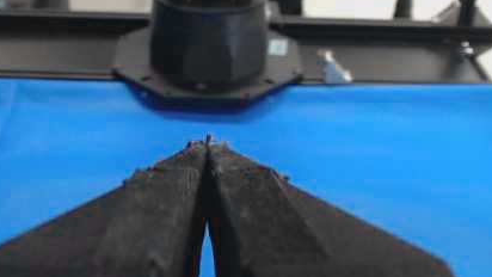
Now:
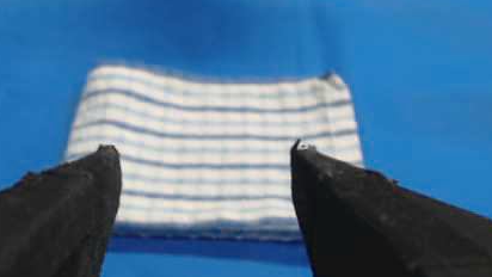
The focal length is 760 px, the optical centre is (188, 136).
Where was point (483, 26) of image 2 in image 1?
[473, 242]
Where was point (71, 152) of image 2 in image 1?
out of view
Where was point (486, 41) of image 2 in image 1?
[478, 258]
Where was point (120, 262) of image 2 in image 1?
out of view
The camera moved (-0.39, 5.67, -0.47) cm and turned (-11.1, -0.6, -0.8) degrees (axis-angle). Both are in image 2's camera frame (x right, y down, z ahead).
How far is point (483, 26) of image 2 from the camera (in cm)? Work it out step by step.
Same point in image 1: (473, 242)
Lens distortion: small
With the camera's turn undone = (473, 242) rotated by (11.1, 0.6, 0.8) degrees = (479, 98)
Parallax in y = 98 − 26 = 72 px
Pixels from centre = 98 − 136 = -38 px
Depth = (focal length × move down − pixels from centre × move ahead) / parallax = (760 × 5.67 − (-38) × (-0.47)) / 72 = (4309.2 − 17.86) / 72 = 4291.34 / 72 = 59.6 cm
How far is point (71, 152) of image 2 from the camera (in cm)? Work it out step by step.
Same point in image 1: out of view, so can't triangulate
Depth by eye ≈ 46.9 cm
